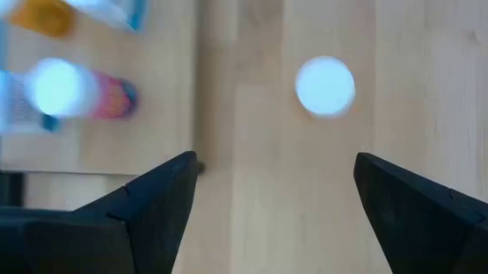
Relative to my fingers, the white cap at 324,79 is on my right.
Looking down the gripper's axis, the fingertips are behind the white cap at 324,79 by one hundred twenty-six millimetres.
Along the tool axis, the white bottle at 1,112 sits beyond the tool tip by one hundred four millimetres.
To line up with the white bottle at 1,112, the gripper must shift left.
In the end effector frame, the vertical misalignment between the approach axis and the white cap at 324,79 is eight millimetres up.
